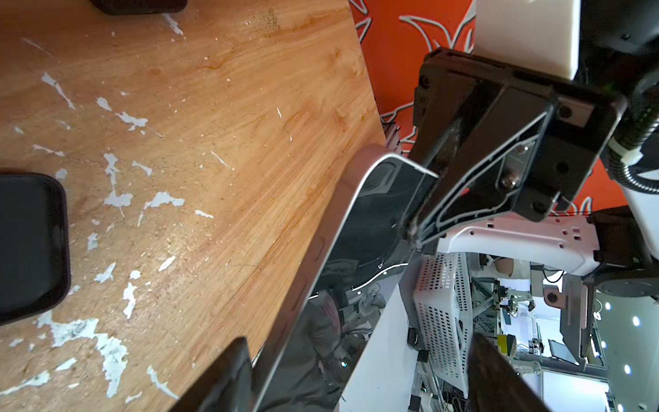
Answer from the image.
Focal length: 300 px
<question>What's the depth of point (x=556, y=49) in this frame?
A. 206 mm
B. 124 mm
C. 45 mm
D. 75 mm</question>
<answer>B</answer>
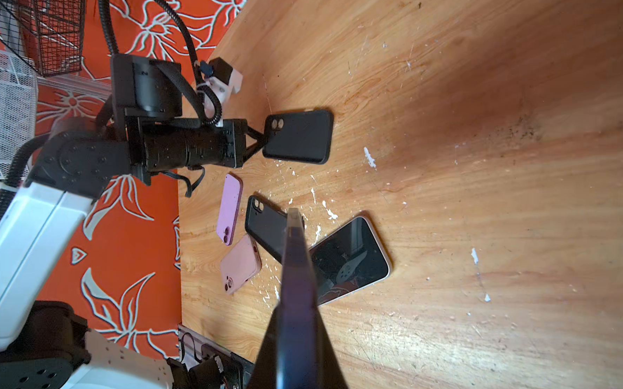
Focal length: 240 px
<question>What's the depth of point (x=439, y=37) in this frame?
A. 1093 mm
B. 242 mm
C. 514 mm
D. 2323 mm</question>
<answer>B</answer>
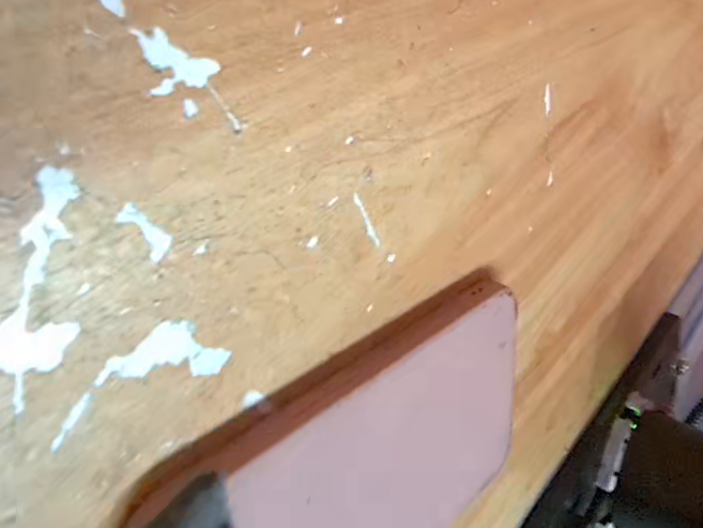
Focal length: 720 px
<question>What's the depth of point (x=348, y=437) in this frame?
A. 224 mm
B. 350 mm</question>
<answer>A</answer>
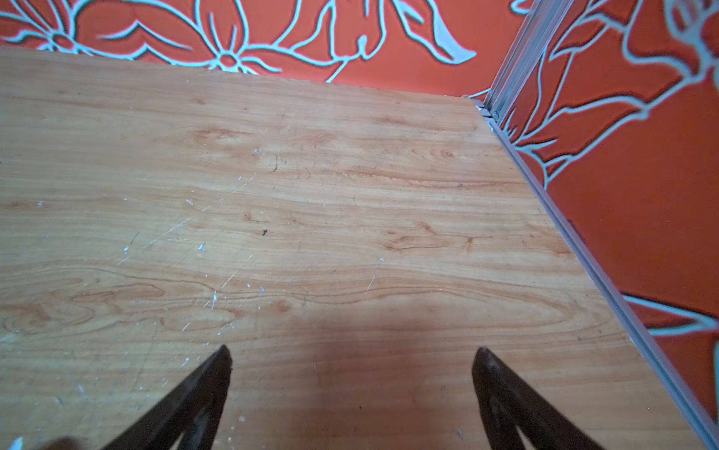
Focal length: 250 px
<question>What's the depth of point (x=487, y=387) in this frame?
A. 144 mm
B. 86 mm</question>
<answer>B</answer>
